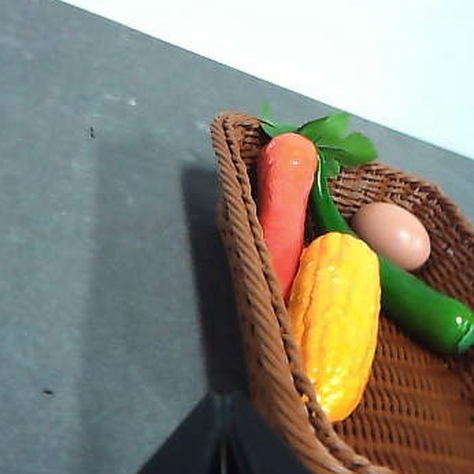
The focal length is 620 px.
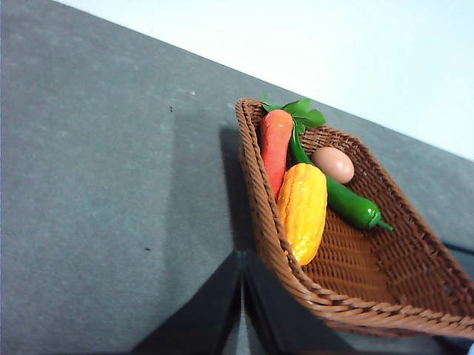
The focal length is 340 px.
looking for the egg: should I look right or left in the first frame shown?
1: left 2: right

2

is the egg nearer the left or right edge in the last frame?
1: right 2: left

1

